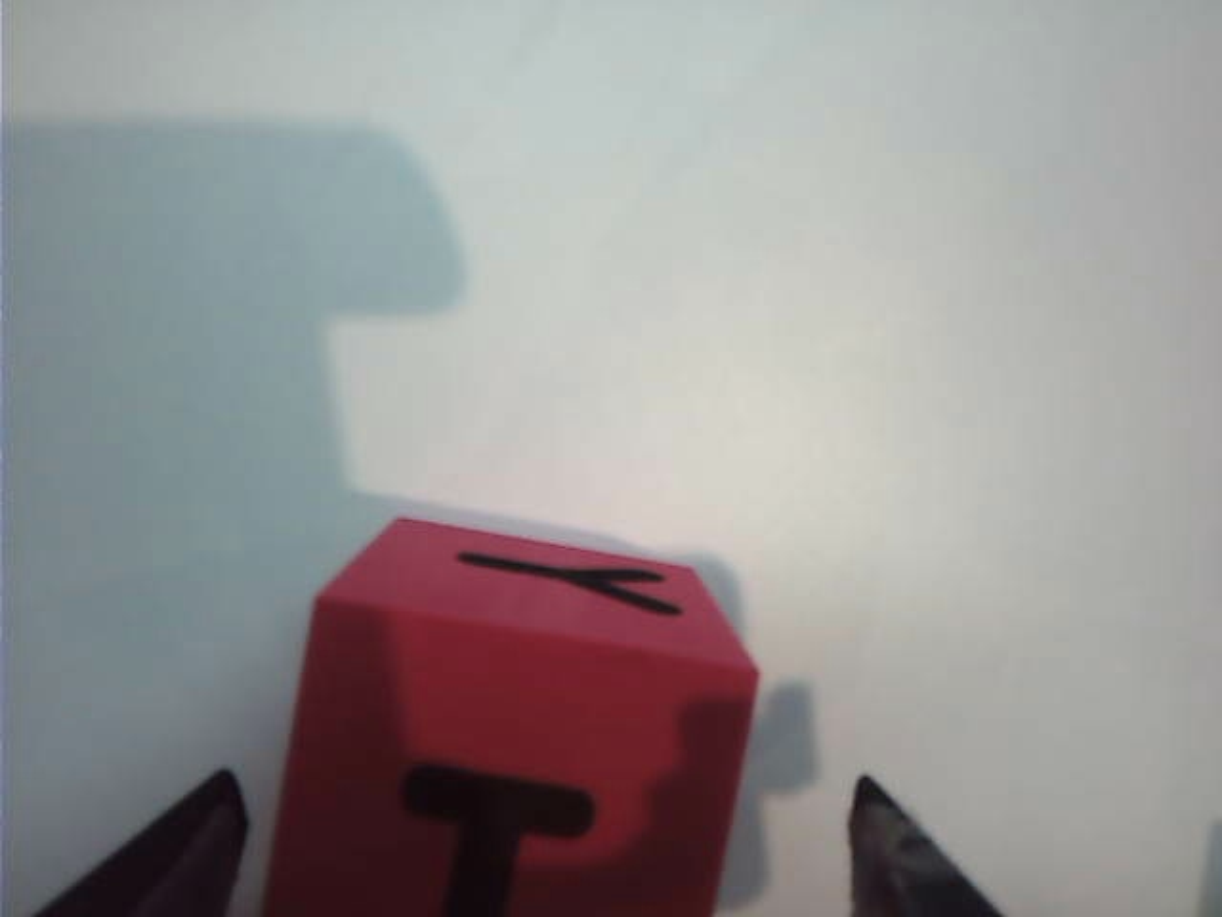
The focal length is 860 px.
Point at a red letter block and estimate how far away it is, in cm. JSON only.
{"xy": [524, 711], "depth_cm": 9.5}
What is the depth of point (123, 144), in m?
0.14
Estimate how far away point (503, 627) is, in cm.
9.4
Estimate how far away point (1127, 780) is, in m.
0.16
